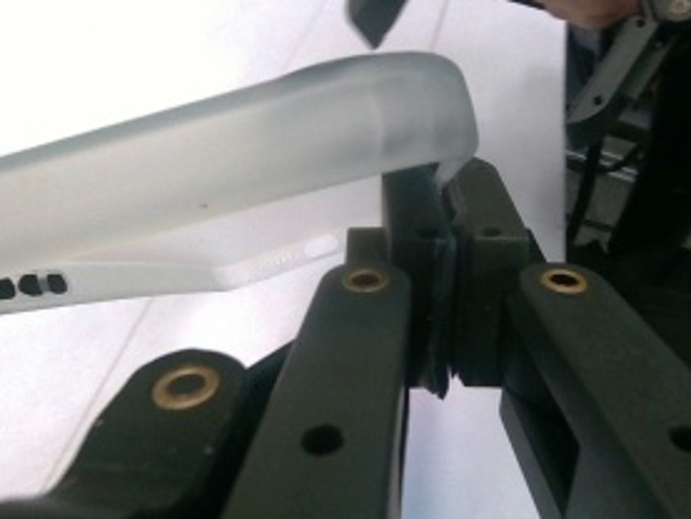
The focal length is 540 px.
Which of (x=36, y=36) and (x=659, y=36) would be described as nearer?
(x=659, y=36)

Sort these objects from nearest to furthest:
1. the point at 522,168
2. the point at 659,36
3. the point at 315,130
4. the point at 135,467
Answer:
1. the point at 135,467
2. the point at 315,130
3. the point at 659,36
4. the point at 522,168

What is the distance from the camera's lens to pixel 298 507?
0.048 meters

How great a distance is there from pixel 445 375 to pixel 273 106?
0.053m

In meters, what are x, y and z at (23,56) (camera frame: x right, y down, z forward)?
(-0.194, -0.123, 0.343)

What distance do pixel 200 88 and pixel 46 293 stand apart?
9.44 inches

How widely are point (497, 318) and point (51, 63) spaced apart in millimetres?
350

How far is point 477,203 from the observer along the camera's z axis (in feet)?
0.321

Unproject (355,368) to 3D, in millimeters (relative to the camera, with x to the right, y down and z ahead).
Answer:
(1, 13, 65)

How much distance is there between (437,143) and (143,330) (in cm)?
19.6

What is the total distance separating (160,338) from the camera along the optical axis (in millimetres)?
250

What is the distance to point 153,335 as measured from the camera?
0.820 ft

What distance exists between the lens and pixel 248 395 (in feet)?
0.219

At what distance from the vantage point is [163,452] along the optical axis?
0.186ft

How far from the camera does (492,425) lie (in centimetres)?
24.3

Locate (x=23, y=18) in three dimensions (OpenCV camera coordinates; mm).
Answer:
(-206, -155, 363)

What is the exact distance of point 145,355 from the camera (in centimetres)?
24.4

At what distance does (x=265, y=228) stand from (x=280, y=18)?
11.71 inches

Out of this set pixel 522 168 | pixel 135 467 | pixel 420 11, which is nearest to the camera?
pixel 135 467

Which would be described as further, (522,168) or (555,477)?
(522,168)

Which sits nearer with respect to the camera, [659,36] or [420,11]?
[659,36]

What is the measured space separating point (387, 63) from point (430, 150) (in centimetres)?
1.7

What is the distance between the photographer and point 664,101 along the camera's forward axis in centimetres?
35.2
